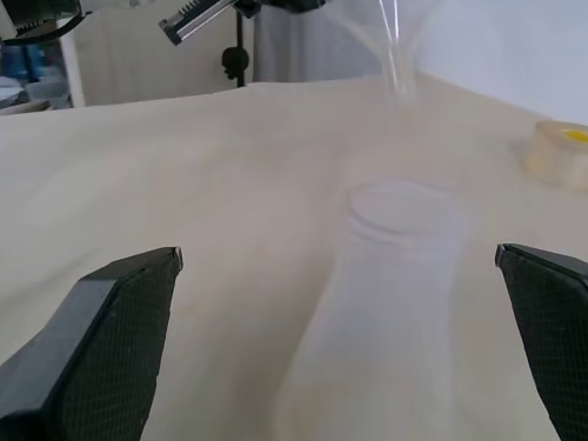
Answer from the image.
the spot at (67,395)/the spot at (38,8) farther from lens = spot at (38,8)
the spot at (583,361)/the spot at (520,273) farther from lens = spot at (520,273)
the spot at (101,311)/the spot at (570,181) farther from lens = spot at (570,181)
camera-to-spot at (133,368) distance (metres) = 0.076
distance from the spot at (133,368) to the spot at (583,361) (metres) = 0.071
